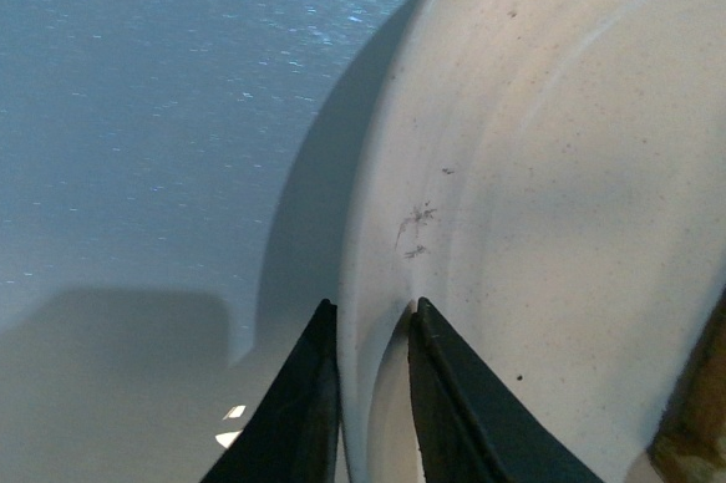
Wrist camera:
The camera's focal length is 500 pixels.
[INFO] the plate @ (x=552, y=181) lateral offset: Right 1.6 in
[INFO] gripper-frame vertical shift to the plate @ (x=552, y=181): Up 0.8 in
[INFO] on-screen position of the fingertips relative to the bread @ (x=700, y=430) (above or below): Above
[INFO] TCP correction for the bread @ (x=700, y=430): Right 3.2 in and down 1.4 in
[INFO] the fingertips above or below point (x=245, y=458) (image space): Above
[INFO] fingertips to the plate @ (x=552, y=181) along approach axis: 0.7 in
